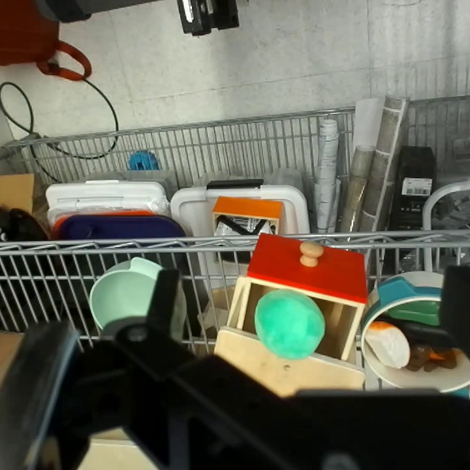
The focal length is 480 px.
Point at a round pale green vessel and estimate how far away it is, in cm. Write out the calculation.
Position in the image: (288, 312)
Edges: (262, 296), (315, 349)
Size in pixels = √((315 - 262)² + (349 - 296)²) = 75 px
Real size ≈ 6.7 cm
Distance from the camera = focal length · real size / size in pixels = 480 · 6.7 / 75 = 42.9 cm
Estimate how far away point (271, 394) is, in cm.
8.9
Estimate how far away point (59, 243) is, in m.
0.645
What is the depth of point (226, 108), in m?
1.207
